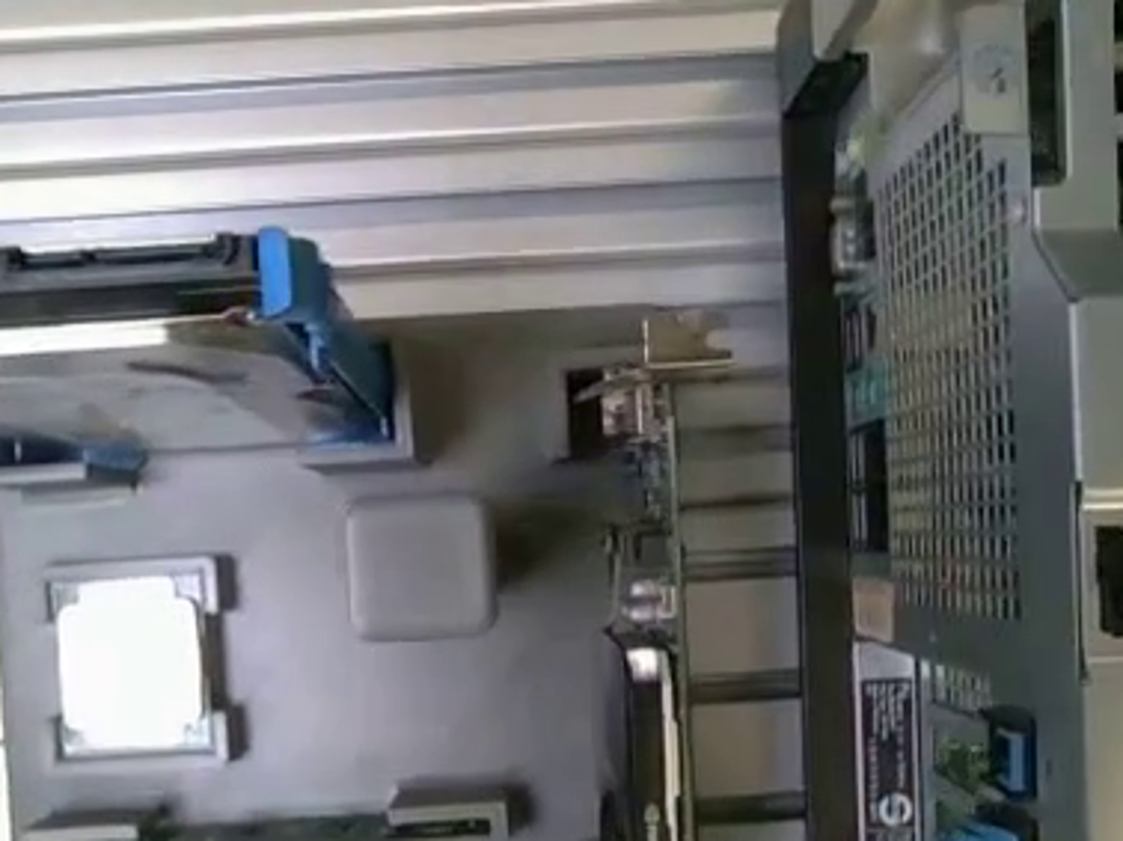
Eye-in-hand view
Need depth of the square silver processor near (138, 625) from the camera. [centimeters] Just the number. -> 35.5
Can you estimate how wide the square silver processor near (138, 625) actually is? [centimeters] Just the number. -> 4.8
